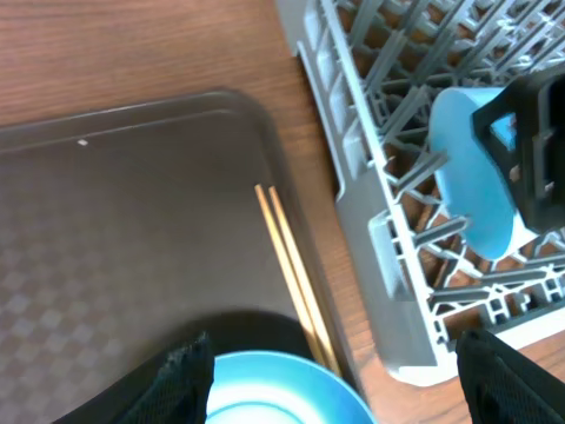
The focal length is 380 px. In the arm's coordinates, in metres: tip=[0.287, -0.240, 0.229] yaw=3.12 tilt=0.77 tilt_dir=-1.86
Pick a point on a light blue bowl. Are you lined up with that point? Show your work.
Light blue bowl: pixel (272, 388)
Going straight down, the gripper lands at: (263, 330)
Offset right in the image ≈ 0.009 m
Offset up in the image ≈ -0.041 m
Image right, in the arm's axes = (cos(yaw), sin(yaw)) = (cos(3.12), sin(3.12)) = (-1.000, 0.022)
Image up, in the arm's axes = (-sin(yaw), cos(yaw)) = (-0.022, -1.000)
Move = offset right · image right + offset up · image up = 0.009 · (-1.000, 0.022) + (-0.041) · (-0.022, -1.000) = (-0.008, 0.041) m
Goal = tip + move = (0.287, -0.240) + (-0.008, 0.041) = (0.279, -0.199) m
Distance to move = √((-0.008)² + 0.041²) = 0.042 m
Lined up (within 0.02 m)? 0.042 ≥ 0.02, so no
